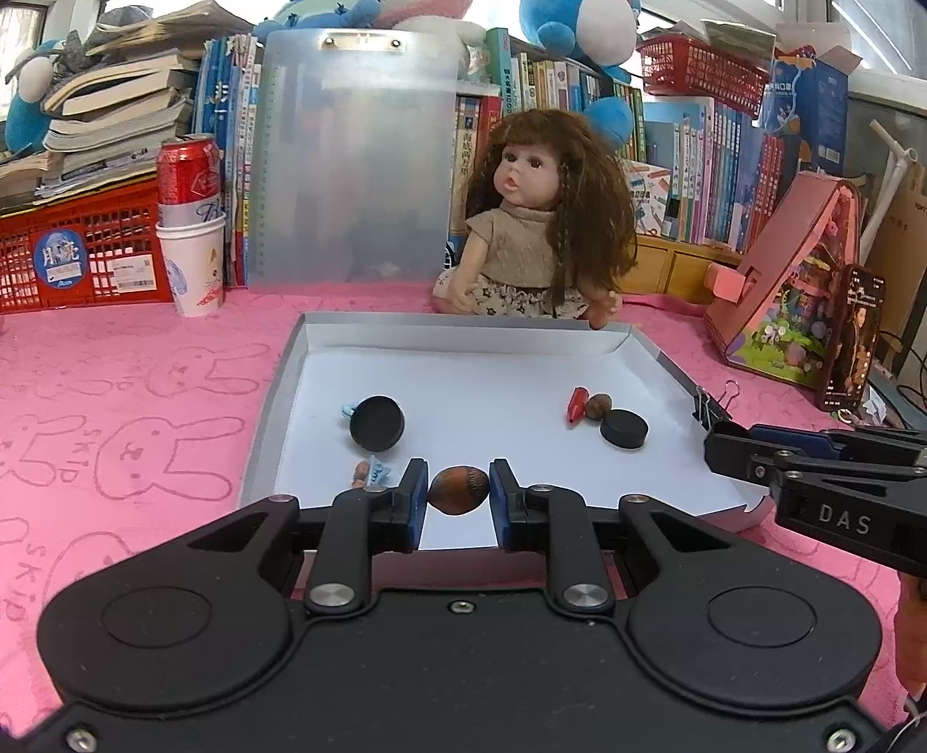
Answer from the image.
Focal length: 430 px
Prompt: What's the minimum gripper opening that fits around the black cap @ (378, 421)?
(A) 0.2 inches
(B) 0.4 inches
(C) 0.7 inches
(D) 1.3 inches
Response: D

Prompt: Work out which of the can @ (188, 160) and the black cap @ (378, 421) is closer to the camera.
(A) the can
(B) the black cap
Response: B

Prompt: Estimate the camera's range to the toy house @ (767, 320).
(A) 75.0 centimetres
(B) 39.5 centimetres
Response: B

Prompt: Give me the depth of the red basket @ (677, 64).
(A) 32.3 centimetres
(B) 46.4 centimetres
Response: B

